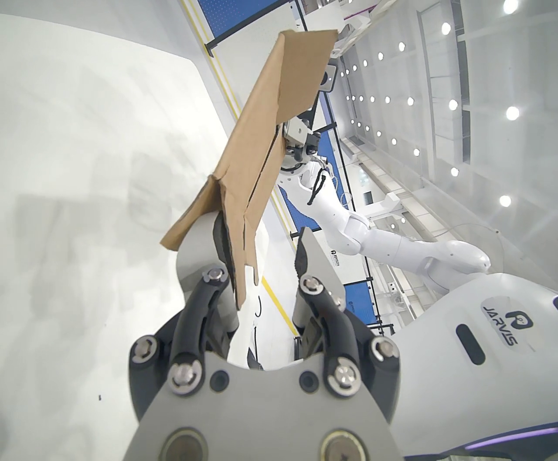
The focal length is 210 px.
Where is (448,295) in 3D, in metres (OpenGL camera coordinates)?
(0.371, -0.125, -0.405)

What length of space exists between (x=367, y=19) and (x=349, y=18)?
364 mm

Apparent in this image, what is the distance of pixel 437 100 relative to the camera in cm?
368.9

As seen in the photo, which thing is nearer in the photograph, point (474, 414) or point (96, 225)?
point (96, 225)

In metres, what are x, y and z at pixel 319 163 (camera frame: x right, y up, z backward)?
(0.092, 0.124, -0.364)

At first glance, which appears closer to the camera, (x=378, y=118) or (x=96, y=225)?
(x=96, y=225)

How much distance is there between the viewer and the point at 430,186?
15.075 ft

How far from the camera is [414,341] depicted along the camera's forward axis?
0.402 meters

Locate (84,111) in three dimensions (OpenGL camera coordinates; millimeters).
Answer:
(-214, 144, -229)

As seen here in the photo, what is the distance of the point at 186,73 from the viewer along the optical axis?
1.615ft

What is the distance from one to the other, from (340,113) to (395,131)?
5.258 ft

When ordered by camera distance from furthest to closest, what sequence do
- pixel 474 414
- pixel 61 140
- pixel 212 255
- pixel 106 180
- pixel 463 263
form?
pixel 463 263 → pixel 474 414 → pixel 106 180 → pixel 61 140 → pixel 212 255

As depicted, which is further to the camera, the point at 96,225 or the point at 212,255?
the point at 96,225

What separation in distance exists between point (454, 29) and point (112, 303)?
16.817 feet

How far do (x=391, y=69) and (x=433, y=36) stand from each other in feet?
4.073

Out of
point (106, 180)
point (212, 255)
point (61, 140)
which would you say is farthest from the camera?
point (106, 180)

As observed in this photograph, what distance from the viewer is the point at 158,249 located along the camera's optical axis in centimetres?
28.9

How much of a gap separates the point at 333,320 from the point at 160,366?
0.201 ft

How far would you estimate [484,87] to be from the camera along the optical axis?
2.775 m

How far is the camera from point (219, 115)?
2.284 m

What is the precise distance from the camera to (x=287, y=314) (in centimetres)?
246.3

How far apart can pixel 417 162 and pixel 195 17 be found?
5194 mm

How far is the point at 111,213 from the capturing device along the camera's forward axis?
0.778 ft
